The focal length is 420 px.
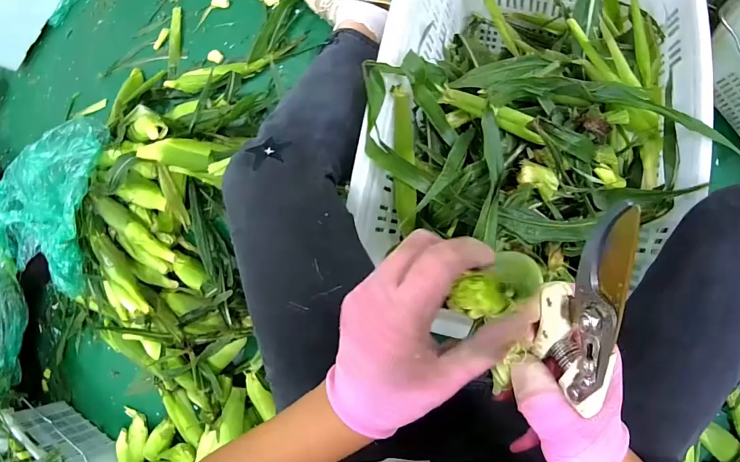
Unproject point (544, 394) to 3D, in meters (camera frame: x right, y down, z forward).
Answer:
(0.094, 0.087, 0.196)

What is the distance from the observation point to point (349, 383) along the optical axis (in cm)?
24.9

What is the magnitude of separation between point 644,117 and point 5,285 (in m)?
1.452

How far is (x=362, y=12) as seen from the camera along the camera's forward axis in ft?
2.293

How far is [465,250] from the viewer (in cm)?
22.1

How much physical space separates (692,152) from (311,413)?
51.5 centimetres

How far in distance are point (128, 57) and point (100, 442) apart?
3.620 ft

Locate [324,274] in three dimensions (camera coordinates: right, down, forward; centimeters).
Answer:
(-4.6, 4.4, 41.7)

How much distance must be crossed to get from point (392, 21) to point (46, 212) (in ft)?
3.114

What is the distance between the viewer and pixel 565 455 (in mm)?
191

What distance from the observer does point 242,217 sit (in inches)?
16.84

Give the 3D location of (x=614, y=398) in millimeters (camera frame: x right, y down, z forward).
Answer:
(142, 96, 196)

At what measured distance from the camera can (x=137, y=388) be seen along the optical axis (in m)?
0.912

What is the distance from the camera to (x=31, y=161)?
2.517 ft

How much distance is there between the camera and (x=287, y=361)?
0.422 m

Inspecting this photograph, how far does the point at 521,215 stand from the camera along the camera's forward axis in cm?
49.0

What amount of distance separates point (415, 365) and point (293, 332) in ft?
0.725
